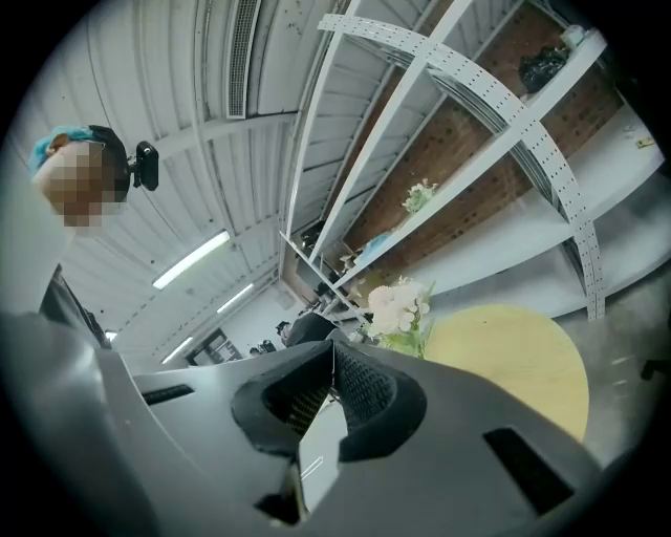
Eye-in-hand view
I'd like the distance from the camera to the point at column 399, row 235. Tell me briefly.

Maybe 84 centimetres.

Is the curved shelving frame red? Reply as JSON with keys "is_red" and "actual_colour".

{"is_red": false, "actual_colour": "white"}

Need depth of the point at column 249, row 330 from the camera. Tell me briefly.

456 centimetres from the camera.

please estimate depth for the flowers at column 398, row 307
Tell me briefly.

Roughly 25 centimetres.

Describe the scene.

A fisheye view shows an indoor space with a ribbed white ceiling and long strip lights. A gripper with dark textured pads is in the foreground, near a round table and pale flowers. A person with a device on their head is at the left, and a curved shelving unit stands at the right.

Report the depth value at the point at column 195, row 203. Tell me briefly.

Somewhere near 148 centimetres.

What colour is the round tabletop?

Pale yellow

